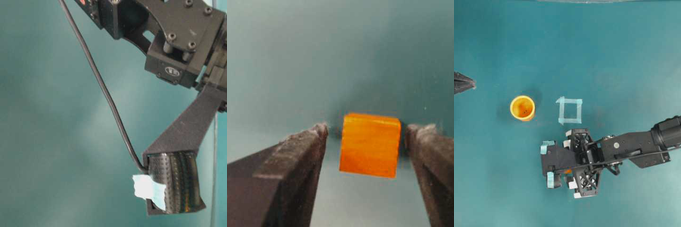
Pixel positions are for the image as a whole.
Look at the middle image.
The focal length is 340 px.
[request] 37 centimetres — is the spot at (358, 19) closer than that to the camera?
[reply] Yes
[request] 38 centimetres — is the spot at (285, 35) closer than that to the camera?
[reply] Yes
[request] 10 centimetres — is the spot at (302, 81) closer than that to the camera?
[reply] No
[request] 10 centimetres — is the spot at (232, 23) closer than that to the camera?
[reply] No
